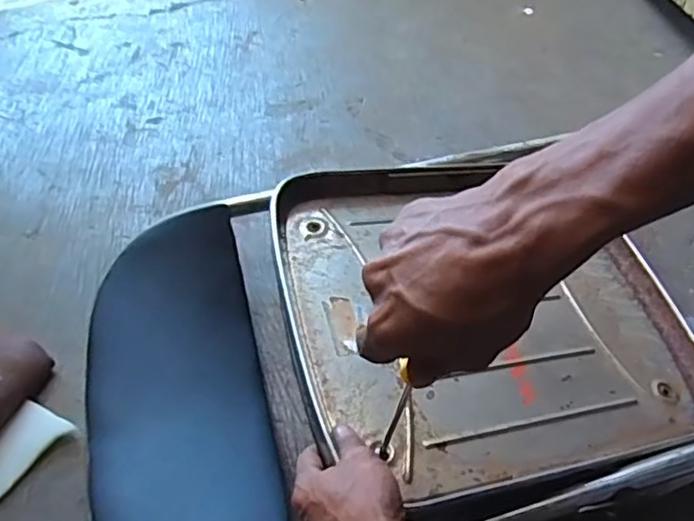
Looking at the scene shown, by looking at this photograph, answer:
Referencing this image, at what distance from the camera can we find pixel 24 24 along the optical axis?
3.554ft

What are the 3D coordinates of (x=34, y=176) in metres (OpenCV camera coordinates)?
(-0.399, -0.106, 0.883)

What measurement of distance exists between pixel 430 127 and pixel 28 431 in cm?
59.2

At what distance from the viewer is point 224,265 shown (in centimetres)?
69.0

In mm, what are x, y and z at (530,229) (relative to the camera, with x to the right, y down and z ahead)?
(81, -13, 264)

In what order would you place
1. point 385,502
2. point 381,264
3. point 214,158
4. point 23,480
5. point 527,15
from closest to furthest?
1. point 381,264
2. point 385,502
3. point 23,480
4. point 214,158
5. point 527,15

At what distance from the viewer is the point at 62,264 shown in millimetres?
785

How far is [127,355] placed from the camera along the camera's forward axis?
0.64m

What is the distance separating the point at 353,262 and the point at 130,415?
25.0 cm

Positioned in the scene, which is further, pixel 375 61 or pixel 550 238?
pixel 375 61

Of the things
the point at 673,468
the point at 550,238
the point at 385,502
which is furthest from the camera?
the point at 673,468

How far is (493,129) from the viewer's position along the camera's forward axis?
84.9 cm

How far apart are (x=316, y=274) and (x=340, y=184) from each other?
0.12 meters

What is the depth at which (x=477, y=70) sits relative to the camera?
0.93 m

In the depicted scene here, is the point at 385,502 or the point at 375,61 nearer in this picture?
the point at 385,502

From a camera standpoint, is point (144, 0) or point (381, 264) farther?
point (144, 0)

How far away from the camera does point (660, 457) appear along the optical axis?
48.2 centimetres

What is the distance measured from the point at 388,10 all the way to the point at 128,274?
624mm

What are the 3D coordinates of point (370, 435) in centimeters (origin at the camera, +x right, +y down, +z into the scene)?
(2.2, 14.3, 50.5)

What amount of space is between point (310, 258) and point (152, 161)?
14.09 inches

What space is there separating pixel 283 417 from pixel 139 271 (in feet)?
0.69

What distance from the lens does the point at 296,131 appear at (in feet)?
2.92

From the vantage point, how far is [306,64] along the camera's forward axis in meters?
0.97
